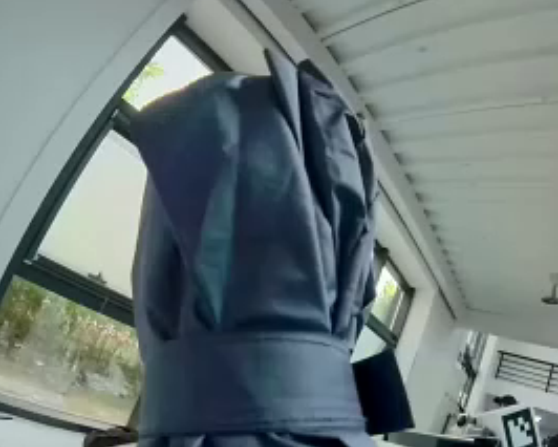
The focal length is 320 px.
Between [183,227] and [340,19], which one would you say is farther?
[340,19]

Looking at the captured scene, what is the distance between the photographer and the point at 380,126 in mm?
2327

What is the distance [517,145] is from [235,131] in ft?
8.053

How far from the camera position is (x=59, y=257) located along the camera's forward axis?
4.364ft

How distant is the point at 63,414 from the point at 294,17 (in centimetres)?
242.3

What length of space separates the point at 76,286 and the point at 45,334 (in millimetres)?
294

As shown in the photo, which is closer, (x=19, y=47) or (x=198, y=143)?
(x=198, y=143)

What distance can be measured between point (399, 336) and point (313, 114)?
154.25 inches

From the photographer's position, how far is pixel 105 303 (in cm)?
130.4

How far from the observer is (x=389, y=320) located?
3.449 metres

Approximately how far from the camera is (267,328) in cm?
8.4

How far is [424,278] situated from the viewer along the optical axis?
3409 millimetres

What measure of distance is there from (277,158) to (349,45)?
209.8cm

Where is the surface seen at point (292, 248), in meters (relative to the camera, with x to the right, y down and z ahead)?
(0.004, 0.007, 0.092)

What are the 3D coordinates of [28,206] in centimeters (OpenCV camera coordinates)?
(-84.2, -9.4, 90.4)

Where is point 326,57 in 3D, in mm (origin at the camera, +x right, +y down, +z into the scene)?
(292, -1009, 1894)

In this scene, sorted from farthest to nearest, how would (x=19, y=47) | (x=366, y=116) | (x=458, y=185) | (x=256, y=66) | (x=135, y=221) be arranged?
(x=458, y=185) → (x=366, y=116) → (x=256, y=66) → (x=135, y=221) → (x=19, y=47)

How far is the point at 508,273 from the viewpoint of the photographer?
309.4 centimetres

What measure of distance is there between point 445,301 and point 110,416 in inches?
158.01

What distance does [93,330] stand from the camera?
131.8 cm

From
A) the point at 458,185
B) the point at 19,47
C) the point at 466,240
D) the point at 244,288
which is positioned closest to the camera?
the point at 244,288

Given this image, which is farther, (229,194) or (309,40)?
(309,40)

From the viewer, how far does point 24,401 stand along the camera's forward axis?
3.402 ft
